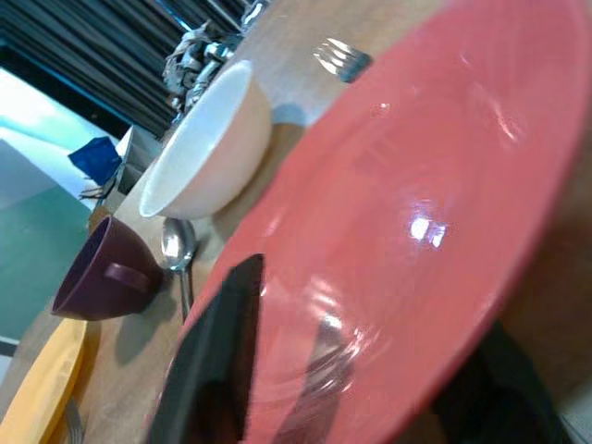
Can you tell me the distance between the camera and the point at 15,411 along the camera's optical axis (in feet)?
1.46

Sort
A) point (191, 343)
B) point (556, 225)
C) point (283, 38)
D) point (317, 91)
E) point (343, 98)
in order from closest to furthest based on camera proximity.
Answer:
point (191, 343), point (556, 225), point (343, 98), point (317, 91), point (283, 38)

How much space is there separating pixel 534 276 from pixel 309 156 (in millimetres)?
143

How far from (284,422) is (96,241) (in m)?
0.28

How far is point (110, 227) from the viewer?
0.29 m

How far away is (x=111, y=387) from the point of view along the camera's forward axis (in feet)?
0.95

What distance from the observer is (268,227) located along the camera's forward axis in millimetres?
215

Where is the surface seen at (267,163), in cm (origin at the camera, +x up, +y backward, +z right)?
(4.0, -27.6, -2.1)

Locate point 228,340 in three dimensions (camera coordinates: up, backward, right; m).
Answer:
(-0.024, -0.074, -0.013)

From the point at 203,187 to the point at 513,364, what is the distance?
0.733 feet

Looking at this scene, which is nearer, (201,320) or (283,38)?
(201,320)

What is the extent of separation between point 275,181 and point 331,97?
0.07 metres

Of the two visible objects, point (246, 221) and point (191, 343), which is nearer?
point (191, 343)

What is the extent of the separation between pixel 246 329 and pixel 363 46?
0.753 feet

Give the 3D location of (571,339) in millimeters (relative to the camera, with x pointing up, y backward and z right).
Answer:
(-27, -83, 61)

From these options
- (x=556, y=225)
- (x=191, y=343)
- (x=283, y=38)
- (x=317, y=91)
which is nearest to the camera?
(x=191, y=343)

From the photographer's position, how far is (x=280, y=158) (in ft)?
0.87

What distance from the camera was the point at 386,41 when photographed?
0.769ft

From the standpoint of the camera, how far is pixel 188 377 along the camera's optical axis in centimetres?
6.8

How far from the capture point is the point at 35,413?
0.41 m

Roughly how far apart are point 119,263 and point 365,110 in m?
0.21

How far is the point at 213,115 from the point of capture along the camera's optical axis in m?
0.35

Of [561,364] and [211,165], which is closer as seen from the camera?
[561,364]
